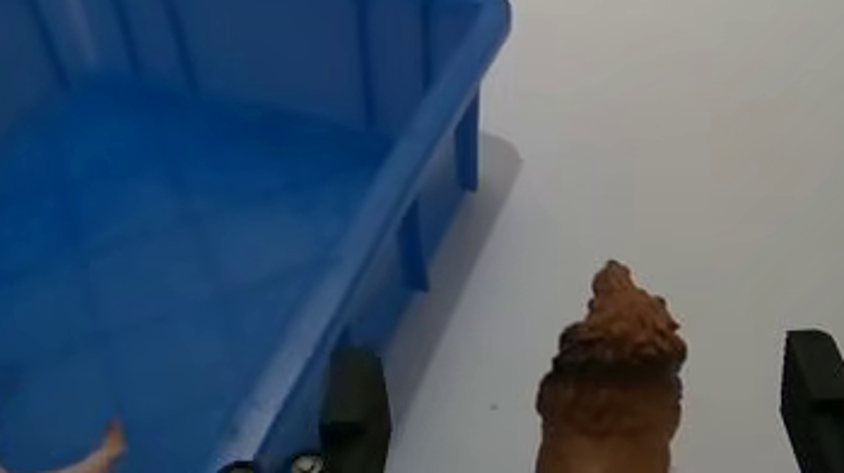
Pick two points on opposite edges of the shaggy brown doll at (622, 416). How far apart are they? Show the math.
Physical size ~ 3.4 cm
Edges: (535, 409), (679, 422)
Size in pixels = sqrt((679 - 535)**2 + (422 - 409)**2) = 145 px
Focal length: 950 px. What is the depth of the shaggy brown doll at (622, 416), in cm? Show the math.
Distance from the camera = focal length * physical size / size in pixels = 950 * 3.4 / 145 = 22.3 cm
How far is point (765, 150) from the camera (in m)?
0.368
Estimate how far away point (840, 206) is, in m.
0.350
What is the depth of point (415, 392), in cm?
28.2
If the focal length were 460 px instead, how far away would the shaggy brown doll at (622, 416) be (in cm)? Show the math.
Distance from the camera = focal length * physical size / size in pixels = 460 * 3.4 / 145 = 10.8 cm
